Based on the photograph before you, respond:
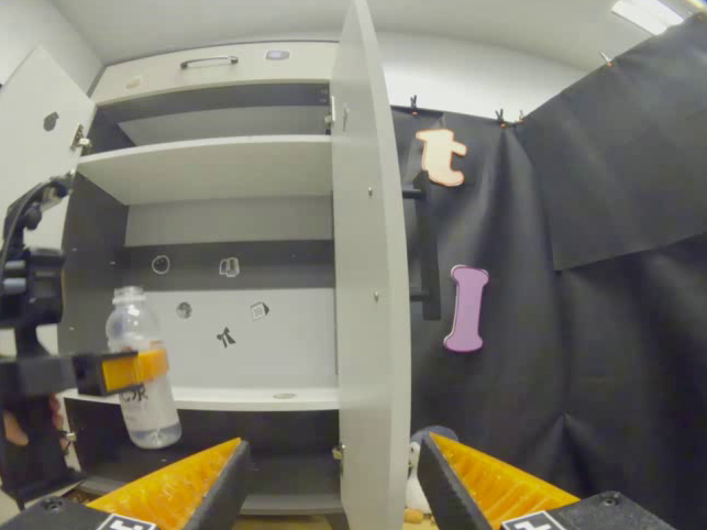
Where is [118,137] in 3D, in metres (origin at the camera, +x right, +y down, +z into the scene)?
(-0.493, -0.331, 0.595)

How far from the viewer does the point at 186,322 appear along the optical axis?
0.720 m

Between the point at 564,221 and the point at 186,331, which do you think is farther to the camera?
the point at 564,221

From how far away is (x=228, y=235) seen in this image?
0.768 meters

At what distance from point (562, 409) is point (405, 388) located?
1.116 m

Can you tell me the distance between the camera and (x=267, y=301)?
0.768 metres

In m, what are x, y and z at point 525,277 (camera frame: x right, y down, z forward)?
(0.567, 0.033, 1.072)

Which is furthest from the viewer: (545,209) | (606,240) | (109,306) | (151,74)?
(545,209)

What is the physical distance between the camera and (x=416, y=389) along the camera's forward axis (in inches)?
40.16

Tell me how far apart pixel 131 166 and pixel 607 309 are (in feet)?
4.159

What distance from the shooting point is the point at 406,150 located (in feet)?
3.869

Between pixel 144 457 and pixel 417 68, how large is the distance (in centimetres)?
180.9

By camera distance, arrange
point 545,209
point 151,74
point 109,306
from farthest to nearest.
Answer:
point 545,209, point 109,306, point 151,74

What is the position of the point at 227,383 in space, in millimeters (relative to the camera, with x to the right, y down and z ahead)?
(-284, 298, 717)

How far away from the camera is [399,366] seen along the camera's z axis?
0.810ft

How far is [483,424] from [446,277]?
570 millimetres

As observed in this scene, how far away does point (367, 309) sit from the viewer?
1.068 feet

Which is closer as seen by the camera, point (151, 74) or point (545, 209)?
point (151, 74)

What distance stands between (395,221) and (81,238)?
58.8cm

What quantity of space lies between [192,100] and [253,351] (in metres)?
0.616

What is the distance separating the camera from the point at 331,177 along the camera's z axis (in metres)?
0.686

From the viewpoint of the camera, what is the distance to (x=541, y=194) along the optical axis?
111.2 cm
